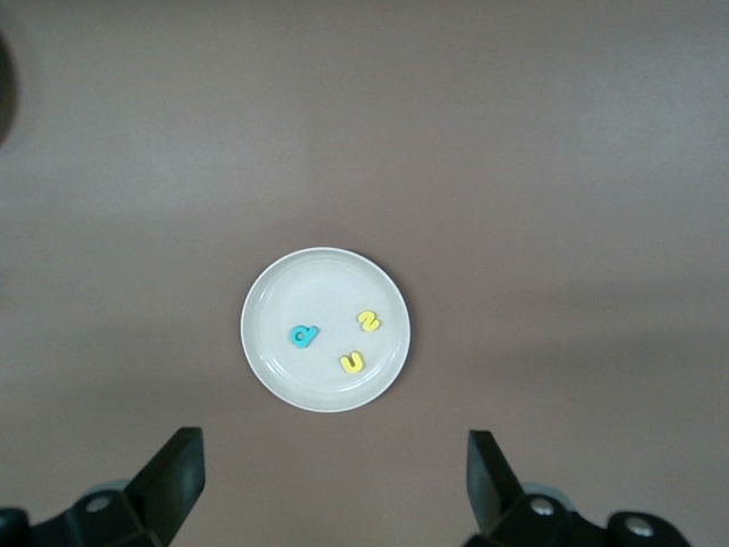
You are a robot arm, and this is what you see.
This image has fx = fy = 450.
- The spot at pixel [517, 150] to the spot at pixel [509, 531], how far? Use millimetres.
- ~470 millimetres
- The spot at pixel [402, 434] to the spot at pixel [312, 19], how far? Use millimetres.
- ~498 millimetres
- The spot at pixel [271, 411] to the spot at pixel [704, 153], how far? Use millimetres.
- ~584 millimetres
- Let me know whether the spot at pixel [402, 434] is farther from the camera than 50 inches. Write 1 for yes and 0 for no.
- 0
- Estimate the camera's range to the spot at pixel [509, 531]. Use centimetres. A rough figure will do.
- ~10 centimetres
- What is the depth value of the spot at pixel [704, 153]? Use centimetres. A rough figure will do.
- ~48 centimetres
